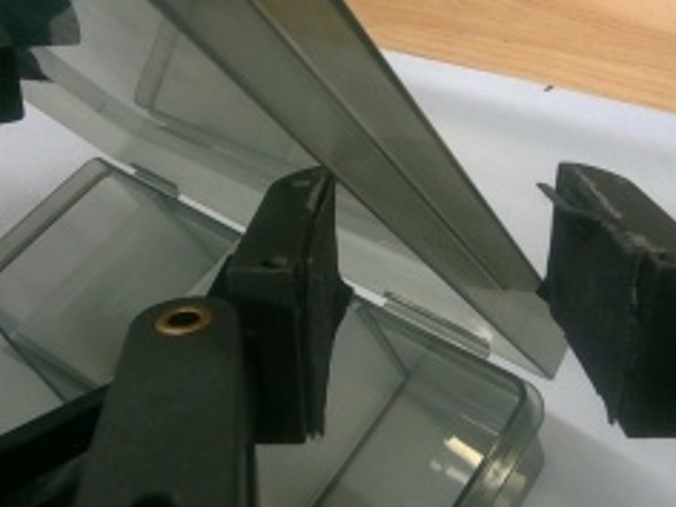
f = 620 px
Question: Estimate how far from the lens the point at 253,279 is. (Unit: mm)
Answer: 75 mm

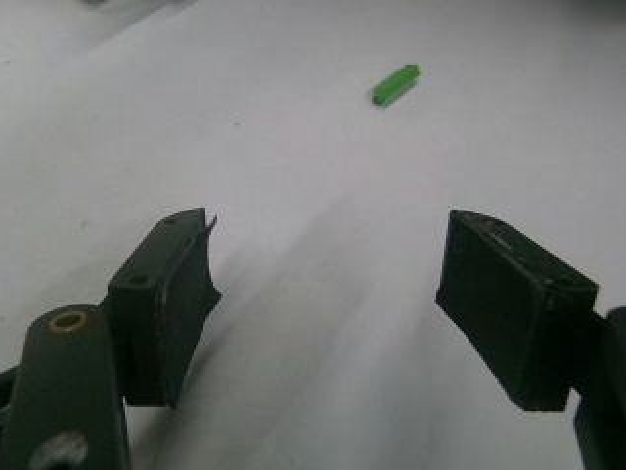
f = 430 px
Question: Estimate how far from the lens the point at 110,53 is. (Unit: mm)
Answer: 145 mm

